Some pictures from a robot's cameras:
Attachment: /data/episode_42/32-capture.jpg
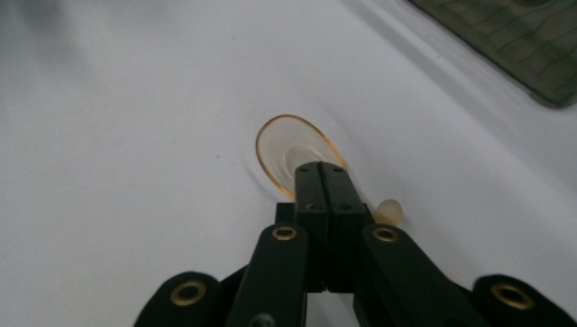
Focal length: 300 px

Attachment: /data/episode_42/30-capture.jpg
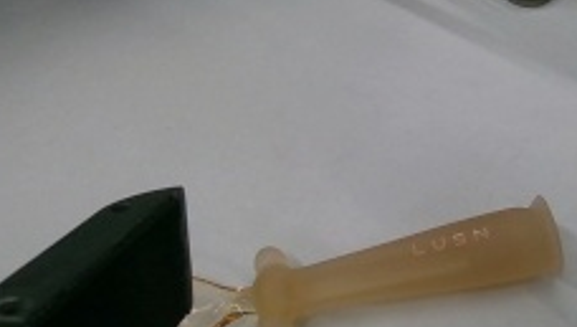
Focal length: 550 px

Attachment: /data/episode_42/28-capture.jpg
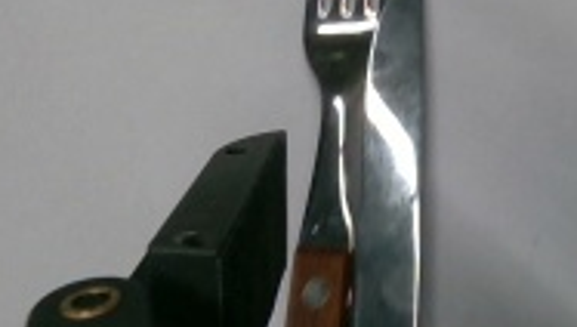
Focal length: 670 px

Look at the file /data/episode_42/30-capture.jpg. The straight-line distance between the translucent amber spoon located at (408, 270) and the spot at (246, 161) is 78 mm.
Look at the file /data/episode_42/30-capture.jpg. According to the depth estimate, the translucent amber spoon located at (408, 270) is 134 mm from the camera.
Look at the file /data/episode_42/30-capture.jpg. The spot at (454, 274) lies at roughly 132 mm from the camera.
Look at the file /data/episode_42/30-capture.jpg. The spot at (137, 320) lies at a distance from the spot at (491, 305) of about 91 mm.
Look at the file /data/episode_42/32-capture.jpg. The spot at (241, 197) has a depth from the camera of 119 mm.
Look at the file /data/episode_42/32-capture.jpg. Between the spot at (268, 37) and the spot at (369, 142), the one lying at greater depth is the spot at (268, 37).
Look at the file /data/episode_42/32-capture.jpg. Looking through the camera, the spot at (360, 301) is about 71 mm away.
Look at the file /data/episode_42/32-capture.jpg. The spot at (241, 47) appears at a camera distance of 158 mm.
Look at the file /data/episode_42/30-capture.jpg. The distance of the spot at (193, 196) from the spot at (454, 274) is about 92 mm.
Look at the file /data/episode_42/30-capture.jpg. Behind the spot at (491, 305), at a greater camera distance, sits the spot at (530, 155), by 27 mm.
